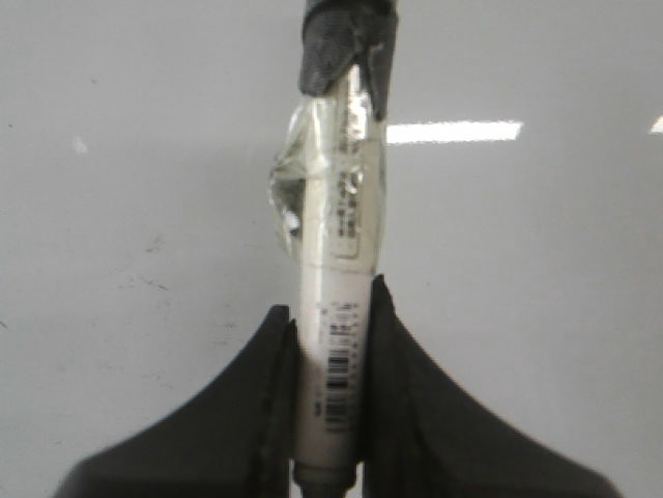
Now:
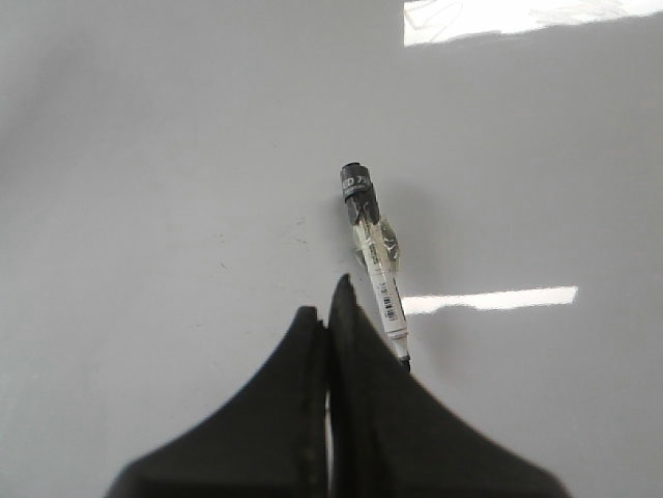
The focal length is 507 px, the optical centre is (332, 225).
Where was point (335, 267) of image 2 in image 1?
[220, 336]
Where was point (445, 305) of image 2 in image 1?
hidden
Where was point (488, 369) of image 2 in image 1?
out of view
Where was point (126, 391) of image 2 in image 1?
out of view
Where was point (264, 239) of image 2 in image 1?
[81, 278]
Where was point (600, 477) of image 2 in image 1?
out of view
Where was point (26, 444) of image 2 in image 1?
out of view
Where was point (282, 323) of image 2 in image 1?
[121, 429]
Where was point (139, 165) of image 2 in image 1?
out of view
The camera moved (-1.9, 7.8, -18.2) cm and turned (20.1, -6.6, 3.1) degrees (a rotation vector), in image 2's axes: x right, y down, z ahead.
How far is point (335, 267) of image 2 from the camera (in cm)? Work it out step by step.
Same point in image 1: (220, 336)
Lens distortion: small
Corrected for the turn = (220, 336) rotated by (-20.1, 6.6, -3.1) degrees = (280, 548)
Parallax in y = 548 - 267 = 281 px
Pixels from centre = 548 - 225 = 323 px
Depth = (focal length × move down - pixels from centre × move ahead) / parallax = (507 × 7.8 - 323 × (-18.2)) / 281 = (3954.6 - (-5878.6)) / 281 = 9833.2 / 281 = 35.0 cm
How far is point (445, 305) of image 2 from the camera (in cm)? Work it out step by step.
Same point in image 1: hidden, so can't triangulate
Depth by eye ≈ 33.9 cm
